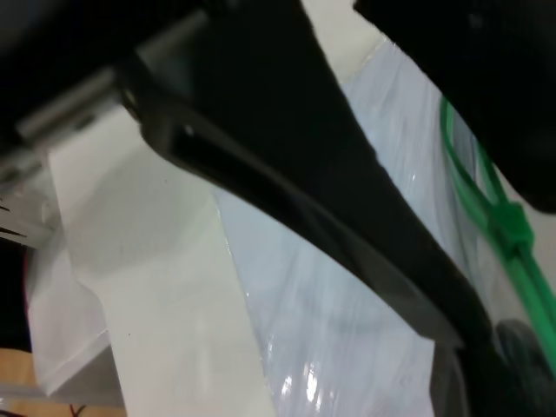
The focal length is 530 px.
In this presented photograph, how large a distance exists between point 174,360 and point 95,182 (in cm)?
20.9

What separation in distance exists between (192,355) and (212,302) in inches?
1.49

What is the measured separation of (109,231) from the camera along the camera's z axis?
18.23 inches

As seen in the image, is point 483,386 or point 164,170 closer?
point 483,386

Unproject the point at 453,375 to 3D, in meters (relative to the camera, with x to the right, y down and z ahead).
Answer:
(0.033, 0.030, 0.098)

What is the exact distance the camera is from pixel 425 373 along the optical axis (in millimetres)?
268

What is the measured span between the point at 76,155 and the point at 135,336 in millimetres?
223

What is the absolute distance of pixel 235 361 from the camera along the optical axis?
339mm

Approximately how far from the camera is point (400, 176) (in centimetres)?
31.5

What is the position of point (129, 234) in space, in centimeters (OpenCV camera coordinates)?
(-12.0, 1.8, 44.5)

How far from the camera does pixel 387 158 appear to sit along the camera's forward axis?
32.4cm

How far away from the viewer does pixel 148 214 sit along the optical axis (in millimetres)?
439

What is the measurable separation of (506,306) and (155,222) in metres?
0.27

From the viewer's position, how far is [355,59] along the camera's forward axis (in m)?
0.37

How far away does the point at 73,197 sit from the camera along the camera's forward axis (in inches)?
20.22

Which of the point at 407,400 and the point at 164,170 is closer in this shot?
the point at 407,400

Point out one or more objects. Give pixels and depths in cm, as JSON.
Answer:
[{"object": "bag", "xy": [347, 348], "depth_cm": 29.6}]

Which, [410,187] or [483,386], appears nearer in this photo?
[483,386]
